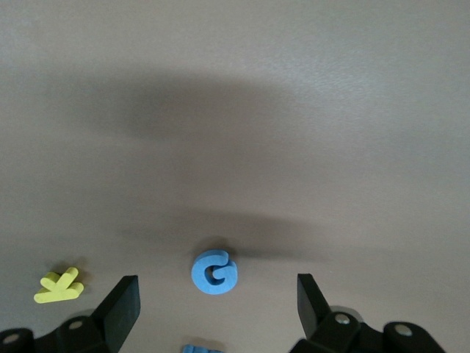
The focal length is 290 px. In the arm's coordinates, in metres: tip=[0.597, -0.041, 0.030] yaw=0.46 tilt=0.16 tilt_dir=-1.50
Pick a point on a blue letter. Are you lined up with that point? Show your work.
Blue letter: pixel (214, 272)
Spot straight below the gripper: (222, 253)
Error right in the picture ≈ -0.006 m
Error up in the picture ≈ -0.014 m
Picture right, in the arm's axes = (cos(yaw), sin(yaw)) = (cos(0.46), sin(0.46)) = (0.896, 0.444)
Picture up, in the arm's axes = (-sin(yaw), cos(yaw)) = (-0.444, 0.896)
Move = error right · picture right + error up · picture up = -0.006 · (0.896, 0.444) + (-0.014) · (-0.444, 0.896) = (0.001, -0.015) m
Goal = tip + move = (0.597, -0.041) + (0.001, -0.015) = (0.598, -0.056) m
Distance to move = √(0.001² + (-0.015)²) = 0.015 m
Lined up (within 0.02 m)? 0.015 < 0.02, so yes
